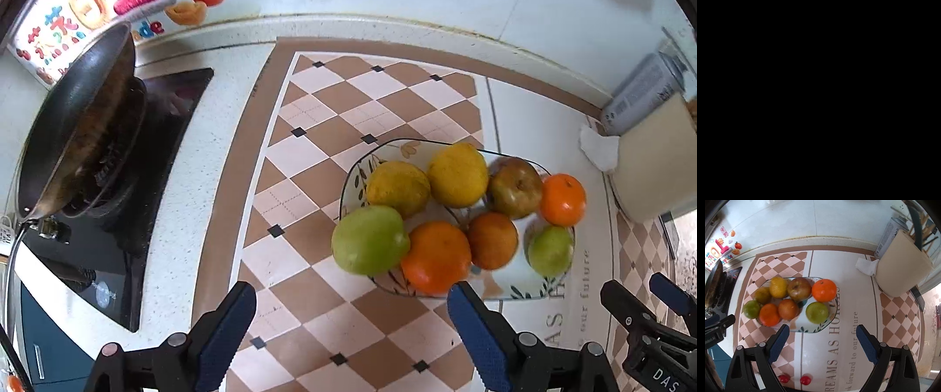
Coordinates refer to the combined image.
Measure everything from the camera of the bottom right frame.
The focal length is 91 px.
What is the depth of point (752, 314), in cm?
19.6
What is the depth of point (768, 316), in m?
0.201
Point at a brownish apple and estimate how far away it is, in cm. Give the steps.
Pixel: (799, 289)
Edges: (794, 278), (804, 300)
Span in the image = √((804 − 794)² + (300 − 278)²) = 24 px
Physical span ≈ 6.2 cm
Depth = focal length × physical span / span in the image = 91 × 6.2 / 24 = 23.5 cm
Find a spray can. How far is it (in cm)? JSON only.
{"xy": [887, 236], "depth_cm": 19.8}
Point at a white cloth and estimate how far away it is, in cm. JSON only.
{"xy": [865, 266], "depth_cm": 29.5}
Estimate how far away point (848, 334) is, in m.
0.235
